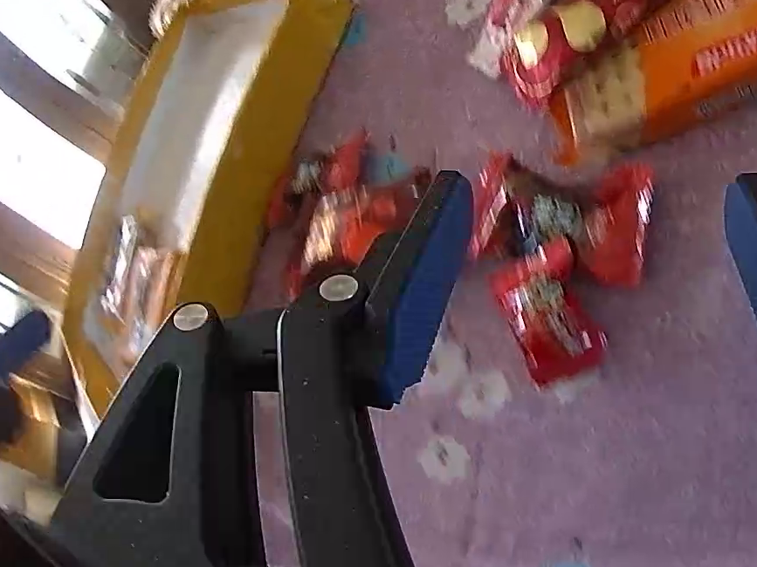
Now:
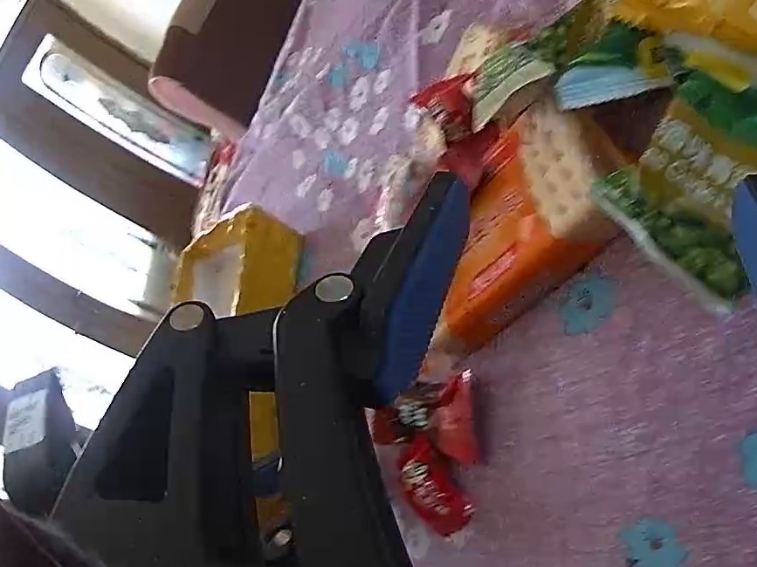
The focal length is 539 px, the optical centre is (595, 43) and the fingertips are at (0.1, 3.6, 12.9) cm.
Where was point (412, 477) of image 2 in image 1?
[544, 299]
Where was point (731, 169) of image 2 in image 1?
out of view
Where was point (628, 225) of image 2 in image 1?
out of view
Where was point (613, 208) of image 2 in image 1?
out of view
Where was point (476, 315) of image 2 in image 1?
[690, 95]
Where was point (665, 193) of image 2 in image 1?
out of view
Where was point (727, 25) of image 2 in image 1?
out of view
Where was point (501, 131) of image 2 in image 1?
out of view
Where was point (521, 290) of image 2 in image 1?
[756, 76]
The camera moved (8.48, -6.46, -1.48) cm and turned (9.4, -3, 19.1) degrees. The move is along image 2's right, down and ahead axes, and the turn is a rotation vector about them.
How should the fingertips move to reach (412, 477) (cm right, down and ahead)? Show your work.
Same point in image 1: (544, 299)
Lens distortion: too large to triangulate
Depth ≈ 13.9 cm
Right of the camera ≈ -6.6 cm
Down from the camera ≈ 15.8 cm
Offset = (right, down, depth) − fingertips = (-6.6, 15.8, 13.9) − (0.1, 3.6, 12.9) = (-6.7, 12.2, 1.0) cm
Would the fingertips close on that exact spot? no
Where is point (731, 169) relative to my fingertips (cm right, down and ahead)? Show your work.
Same point in image 1: out of view, so can't triangulate
Depth ≈ 13.4 cm
Right of the camera ≈ 3.5 cm
Down from the camera ≈ 3.3 cm
Offset = (right, down, depth) − fingertips = (3.5, 3.3, 13.4) − (0.1, 3.6, 12.9) = (3.4, -0.3, 0.5) cm
Would the fingertips close on that exact spot? maybe
